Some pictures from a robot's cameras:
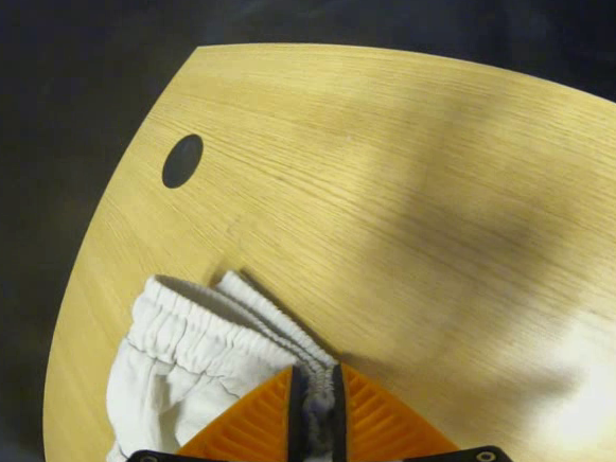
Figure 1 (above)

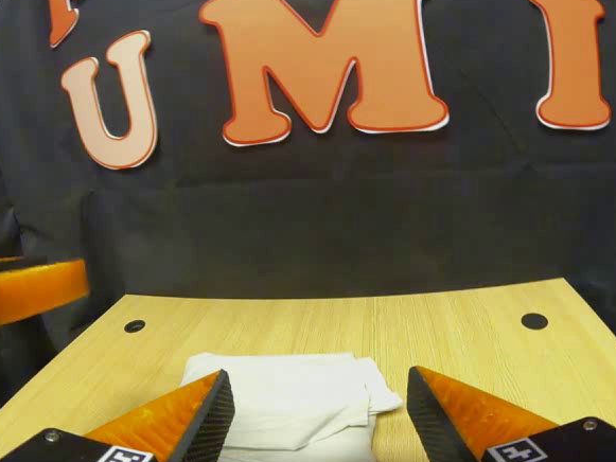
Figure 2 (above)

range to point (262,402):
40.4 centimeters
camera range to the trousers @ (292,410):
38.2 centimeters
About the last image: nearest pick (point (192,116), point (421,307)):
point (192,116)
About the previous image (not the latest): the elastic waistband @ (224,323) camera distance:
15.9 centimeters
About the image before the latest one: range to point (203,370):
16.1 centimeters
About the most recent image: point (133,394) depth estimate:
43.4 centimeters
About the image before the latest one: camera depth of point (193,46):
34.6 centimeters
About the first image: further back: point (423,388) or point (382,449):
point (423,388)
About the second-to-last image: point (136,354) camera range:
16.8 centimeters
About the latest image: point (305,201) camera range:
56.0 centimeters
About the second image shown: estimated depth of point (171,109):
50.1 centimeters
